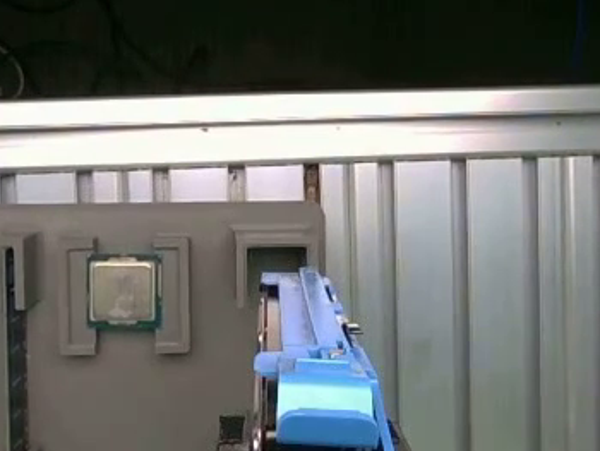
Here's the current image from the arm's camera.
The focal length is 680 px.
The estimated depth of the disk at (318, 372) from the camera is 13.9 centimetres.
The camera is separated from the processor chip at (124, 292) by 34.0 centimetres.
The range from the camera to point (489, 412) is 38.6 centimetres.
